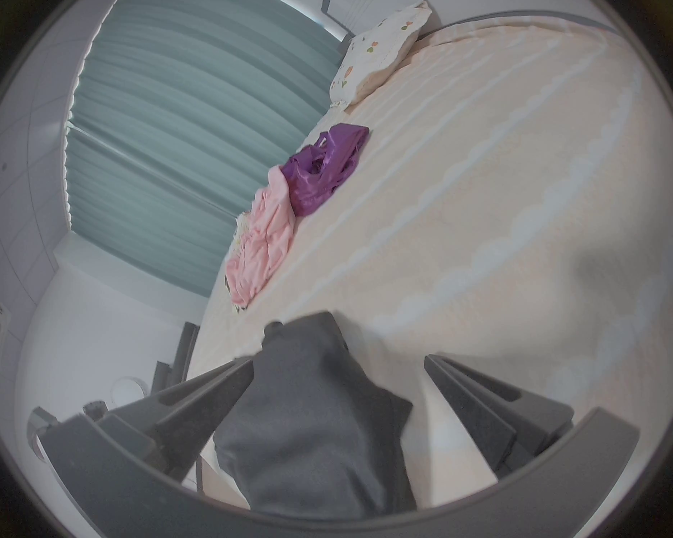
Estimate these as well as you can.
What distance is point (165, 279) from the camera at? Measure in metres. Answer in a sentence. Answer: The depth is 2.075 m.
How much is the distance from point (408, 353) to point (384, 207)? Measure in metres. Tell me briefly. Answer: About 0.135 m.
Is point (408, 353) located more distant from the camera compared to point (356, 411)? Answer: yes
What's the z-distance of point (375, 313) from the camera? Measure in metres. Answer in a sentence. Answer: It's about 0.137 m away.
